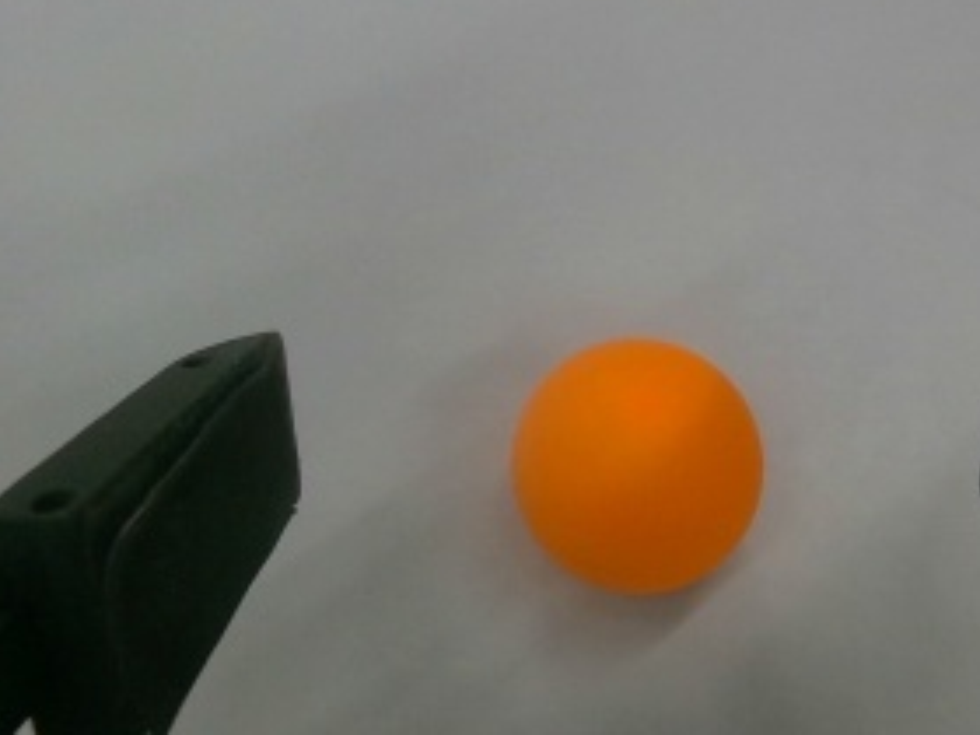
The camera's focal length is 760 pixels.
- Measure the width of the orange ball near (638, 456) from the image.
- approximately 0.038 metres
- the depth at the orange ball near (638, 456)?
- approximately 0.109 metres
